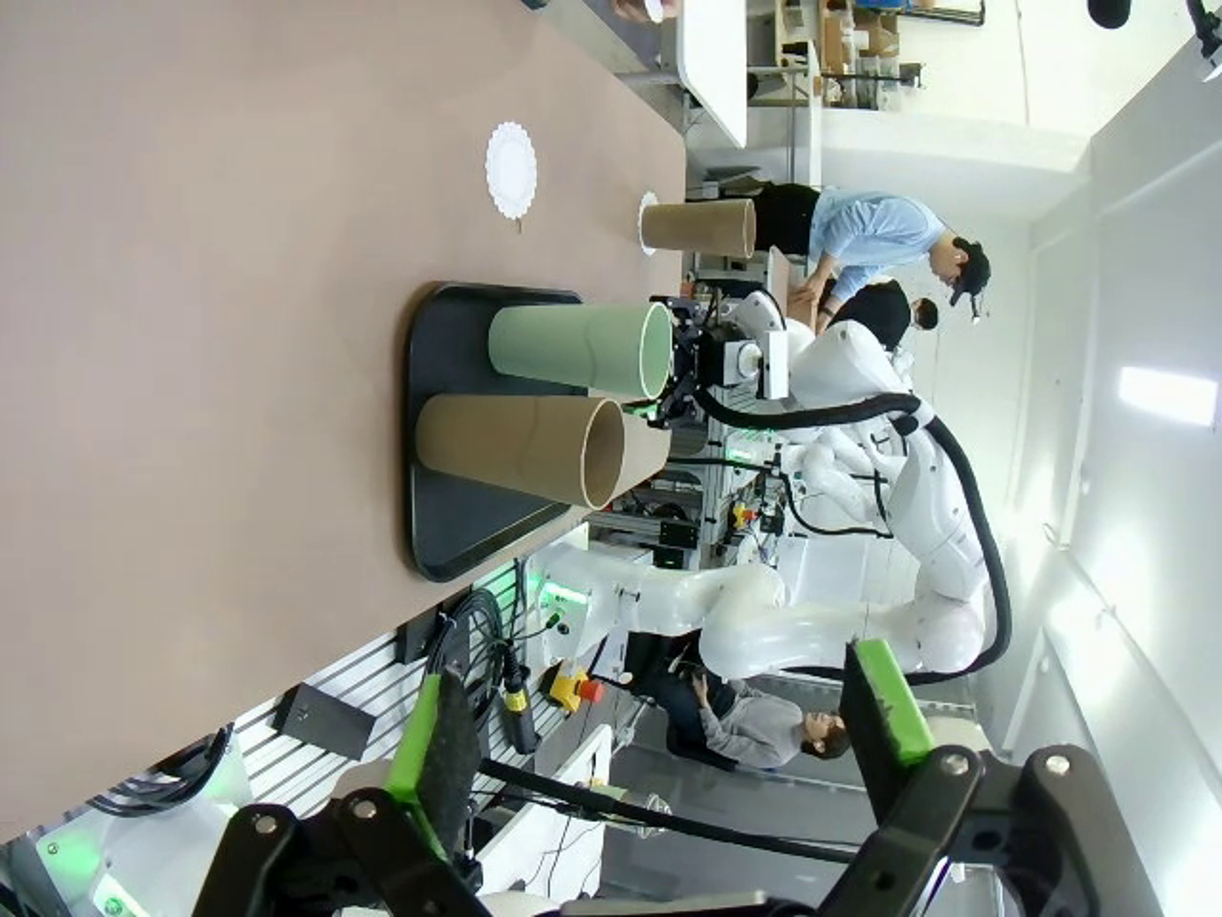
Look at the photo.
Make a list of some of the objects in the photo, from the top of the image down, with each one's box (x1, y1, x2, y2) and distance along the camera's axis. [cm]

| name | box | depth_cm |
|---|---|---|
| white table | [621, 0, 747, 147] | 124.2 |
| cardboard box | [819, 0, 855, 75] | 354.3 |
| cardboard box | [855, 10, 899, 57] | 404.8 |
| white scalloped coaster | [485, 122, 537, 220] | 62.8 |
| brown cup | [642, 199, 756, 258] | 92.4 |
| black tray | [401, 283, 588, 583] | 62.7 |
| green cup | [489, 302, 672, 399] | 57.7 |
| brown cup | [414, 395, 624, 508] | 49.8 |
| brown cup | [615, 415, 672, 495] | 113.0 |
| white table | [477, 724, 613, 902] | 120.4 |

